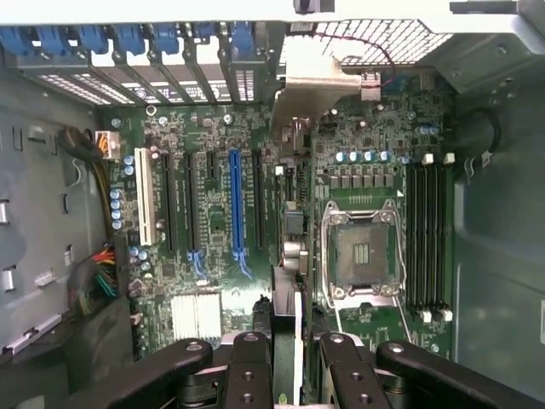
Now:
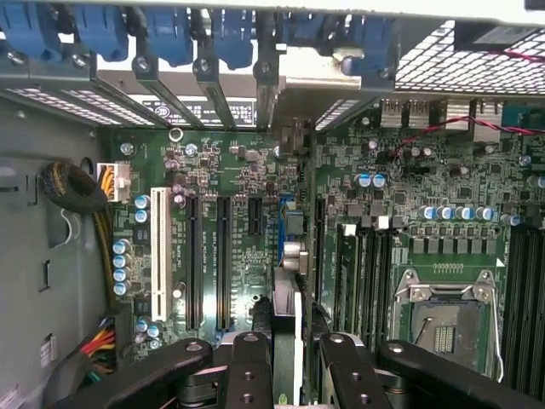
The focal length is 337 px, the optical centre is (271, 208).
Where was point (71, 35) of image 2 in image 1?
[76, 41]
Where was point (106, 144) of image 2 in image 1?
[101, 121]
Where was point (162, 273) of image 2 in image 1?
[146, 210]
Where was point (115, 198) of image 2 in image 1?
[109, 156]
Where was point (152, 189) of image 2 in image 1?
[136, 149]
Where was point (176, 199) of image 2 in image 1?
[153, 156]
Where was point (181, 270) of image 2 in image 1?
[161, 210]
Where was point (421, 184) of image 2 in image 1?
[334, 137]
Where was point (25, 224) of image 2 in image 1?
[51, 166]
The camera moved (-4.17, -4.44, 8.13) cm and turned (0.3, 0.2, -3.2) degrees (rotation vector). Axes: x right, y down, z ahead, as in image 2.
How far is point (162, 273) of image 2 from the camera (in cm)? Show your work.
Match in image 1: (146, 210)
Lens distortion: small
Corrected for the turn = (146, 210) rotated by (-0.3, -0.2, 3.2) degrees = (145, 205)
Disparity in y = 205 − 273 = -68 px
Pixels from centre = 205 − 208 = -3 px
Depth = (focal length × move down − pixels from centre × move ahead) / disparity = (337 × (-4.44) − (-3) × 8.13) / (-68) = (-1496.28 − (-24.39)) / (-68) = -1471.89 / (-68) = 21.6 cm
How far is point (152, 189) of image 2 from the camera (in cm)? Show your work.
Match in image 1: (136, 149)
Lens distortion: small
Corrected for the turn = (136, 149) rotated by (-0.3, -0.2, 3.2) degrees = (138, 143)
Disparity in y = 143 − 189 = -46 px
Pixels from centre = 143 − 208 = -65 px
Depth = (focal length × move down − pixels from centre × move ahead) / disparity = (337 × (-4.44) − (-65) × 8.13) / (-46) = (-1496.28 − (-528.45)) / (-46) = -967.83 / (-46) = 21.0 cm
